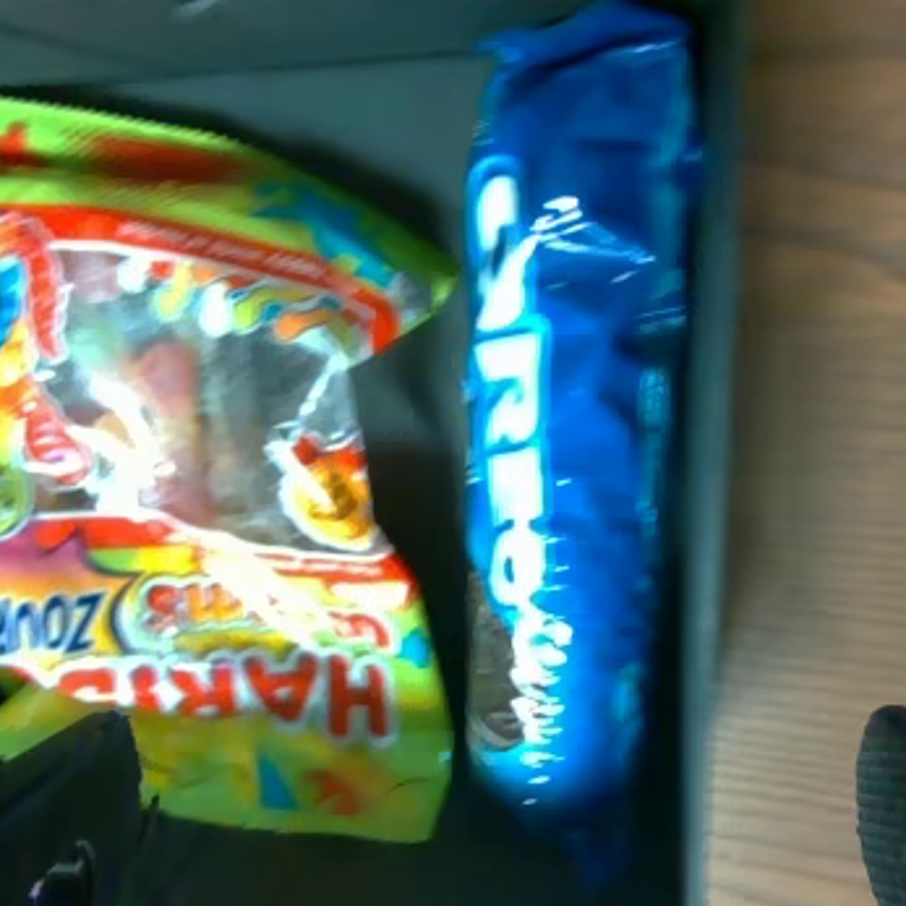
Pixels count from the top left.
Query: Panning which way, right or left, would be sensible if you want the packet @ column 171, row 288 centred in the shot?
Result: left
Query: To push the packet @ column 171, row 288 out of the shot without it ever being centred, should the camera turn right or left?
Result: right
